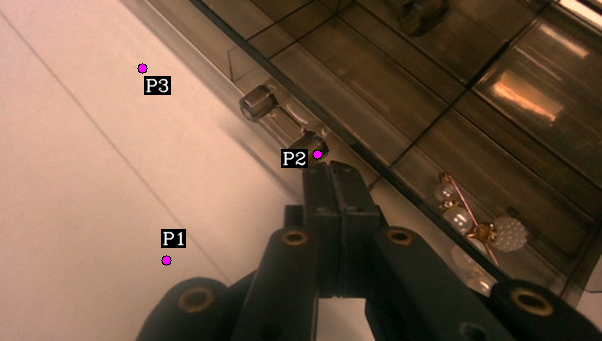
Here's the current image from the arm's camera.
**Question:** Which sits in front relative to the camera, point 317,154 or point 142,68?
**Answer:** It looks like point 317,154 is nearer.

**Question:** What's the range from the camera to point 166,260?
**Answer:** I'd say 0.104 metres.

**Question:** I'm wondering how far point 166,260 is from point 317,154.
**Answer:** approx 0.062 metres

